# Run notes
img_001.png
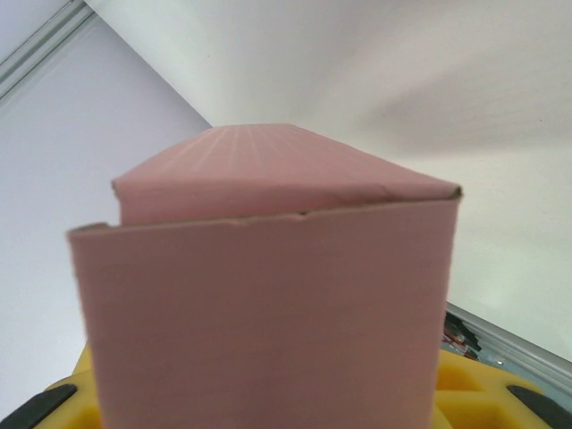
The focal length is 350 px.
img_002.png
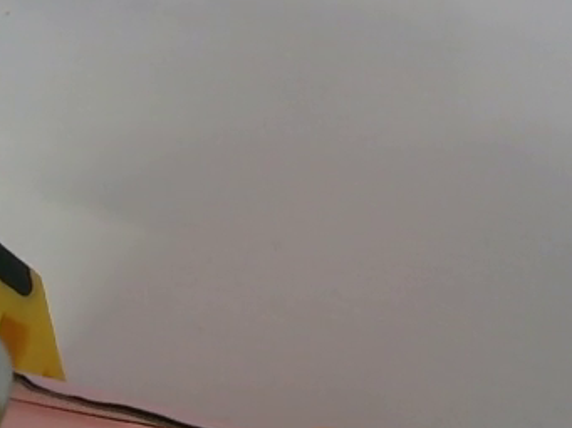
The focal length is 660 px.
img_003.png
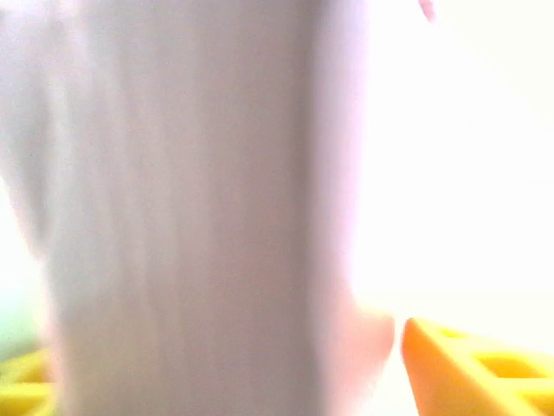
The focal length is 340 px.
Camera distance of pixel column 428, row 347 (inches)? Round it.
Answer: roughly 3 inches
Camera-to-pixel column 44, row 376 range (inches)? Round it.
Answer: roughly 3 inches
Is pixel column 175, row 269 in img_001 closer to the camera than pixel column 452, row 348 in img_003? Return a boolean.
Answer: true
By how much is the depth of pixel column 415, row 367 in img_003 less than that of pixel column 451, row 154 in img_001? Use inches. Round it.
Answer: 3 inches
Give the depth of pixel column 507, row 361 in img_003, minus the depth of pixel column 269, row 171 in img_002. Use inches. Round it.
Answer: -7 inches
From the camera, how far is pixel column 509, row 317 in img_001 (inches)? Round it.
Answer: roughly 11 inches
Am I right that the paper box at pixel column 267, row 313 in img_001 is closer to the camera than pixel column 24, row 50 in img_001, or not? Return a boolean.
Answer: true
